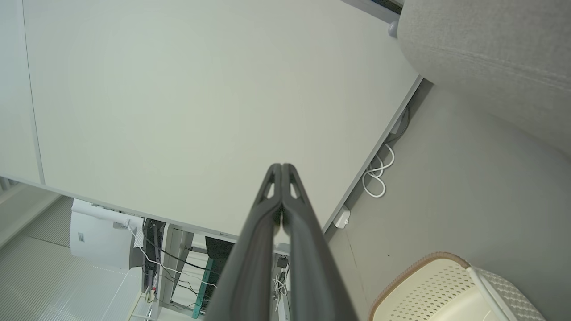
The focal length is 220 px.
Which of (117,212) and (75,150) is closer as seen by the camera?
(75,150)

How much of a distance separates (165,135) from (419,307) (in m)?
0.88

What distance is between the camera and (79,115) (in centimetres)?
70.2

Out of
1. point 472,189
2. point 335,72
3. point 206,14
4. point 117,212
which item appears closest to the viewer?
point 472,189

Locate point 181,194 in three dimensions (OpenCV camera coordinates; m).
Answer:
(-0.412, 0.142, 0.886)

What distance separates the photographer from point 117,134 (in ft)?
2.44

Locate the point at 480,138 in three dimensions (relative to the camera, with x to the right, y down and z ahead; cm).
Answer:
(48.8, -5.1, 52.0)

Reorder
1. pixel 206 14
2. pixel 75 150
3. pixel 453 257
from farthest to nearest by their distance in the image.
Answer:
pixel 75 150, pixel 206 14, pixel 453 257

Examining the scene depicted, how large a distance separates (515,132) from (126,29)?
995 millimetres

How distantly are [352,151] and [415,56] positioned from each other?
1.586ft

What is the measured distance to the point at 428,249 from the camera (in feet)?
1.86

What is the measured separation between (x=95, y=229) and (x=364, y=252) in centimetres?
133.2

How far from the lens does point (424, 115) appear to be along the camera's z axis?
0.72 m

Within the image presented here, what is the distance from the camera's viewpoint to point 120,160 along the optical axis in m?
0.80

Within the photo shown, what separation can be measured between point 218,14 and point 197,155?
0.46 meters

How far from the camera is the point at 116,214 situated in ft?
3.53

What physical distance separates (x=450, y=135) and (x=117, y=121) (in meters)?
1.04

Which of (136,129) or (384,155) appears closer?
(136,129)

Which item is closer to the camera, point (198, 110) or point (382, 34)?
point (382, 34)

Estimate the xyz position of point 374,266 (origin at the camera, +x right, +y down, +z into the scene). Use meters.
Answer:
(0.314, 0.368, 0.746)

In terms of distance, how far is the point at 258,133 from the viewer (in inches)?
30.01

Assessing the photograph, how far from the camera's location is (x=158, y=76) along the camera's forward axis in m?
0.66

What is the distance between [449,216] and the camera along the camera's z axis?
0.54m
